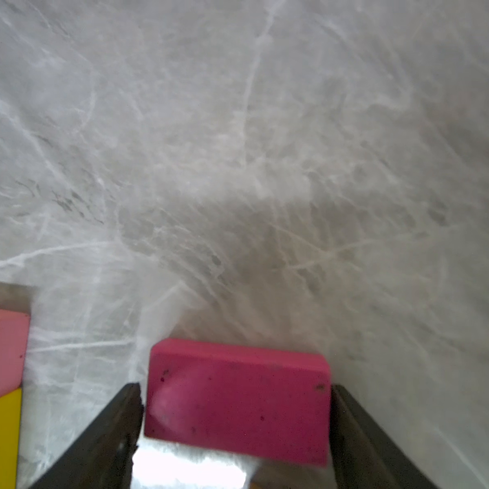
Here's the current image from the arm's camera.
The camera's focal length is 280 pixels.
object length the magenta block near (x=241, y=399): 0.059 metres
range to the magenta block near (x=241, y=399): 0.089 metres
